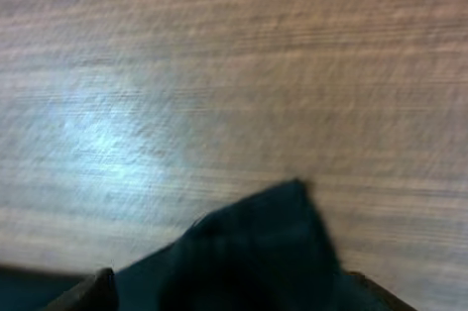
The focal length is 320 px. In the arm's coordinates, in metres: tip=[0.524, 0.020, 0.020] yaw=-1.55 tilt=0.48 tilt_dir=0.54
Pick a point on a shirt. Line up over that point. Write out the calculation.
Shirt: pixel (258, 249)
Where the gripper would land: (253, 258)
Gap right in the picture ≈ 0.002 m
Gap up in the picture ≈ 0.004 m
Picture right, in the arm's axes = (cos(yaw), sin(yaw)) = (cos(-1.55), sin(-1.55)) = (0.021, -1.000)
Picture up, in the arm's axes = (-sin(yaw), cos(yaw)) = (1.000, 0.021)
Move = gap right · picture right + gap up · picture up = 0.002 · (0.021, -1.000) + 0.004 · (1.000, 0.021) = (0.004, -0.002) m
Goal = tip + move = (0.524, 0.020) + (0.004, -0.002) = (0.528, 0.018) m
Length of the move = √(0.004² + (-0.002)²) = 0.004 m
Lined up before the move (within 0.02 m)? 0.004 < 0.02, so yes
